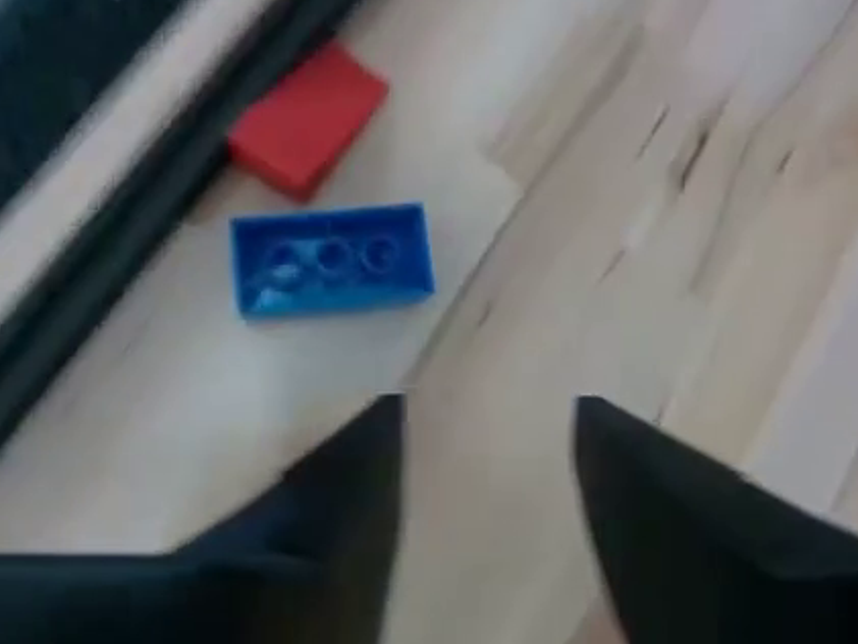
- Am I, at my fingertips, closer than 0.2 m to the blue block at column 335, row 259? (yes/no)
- yes
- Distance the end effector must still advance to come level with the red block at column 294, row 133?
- 134 mm
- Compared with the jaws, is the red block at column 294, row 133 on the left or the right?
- left
